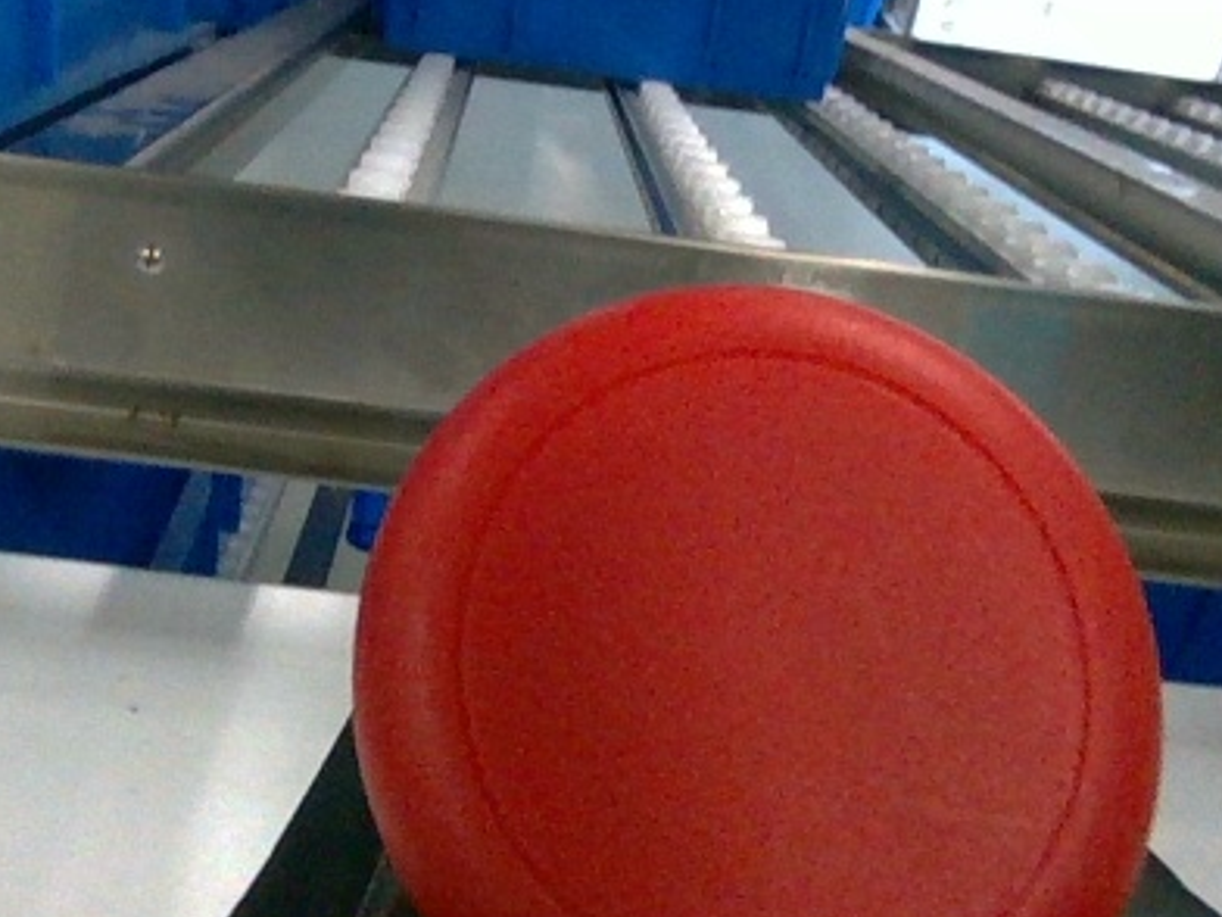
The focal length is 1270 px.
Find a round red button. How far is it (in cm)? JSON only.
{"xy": [762, 669], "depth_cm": 6.2}
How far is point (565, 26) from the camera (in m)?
0.868
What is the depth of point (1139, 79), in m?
1.321
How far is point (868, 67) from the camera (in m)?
1.116
